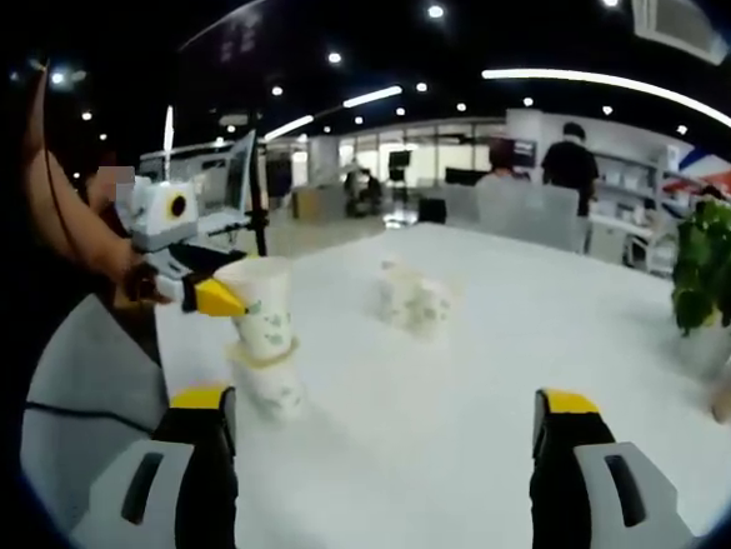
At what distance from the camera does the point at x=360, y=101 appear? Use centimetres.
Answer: Approximately 424.2 cm.
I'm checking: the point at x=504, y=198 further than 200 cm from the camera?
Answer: No
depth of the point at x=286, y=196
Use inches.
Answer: Approximately 229.3 in.
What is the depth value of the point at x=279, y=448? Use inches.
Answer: I'd estimate 8.6 in.
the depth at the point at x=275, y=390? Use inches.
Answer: Approximately 9.3 in.
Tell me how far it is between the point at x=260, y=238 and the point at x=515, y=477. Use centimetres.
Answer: Roughly 90.0 cm.
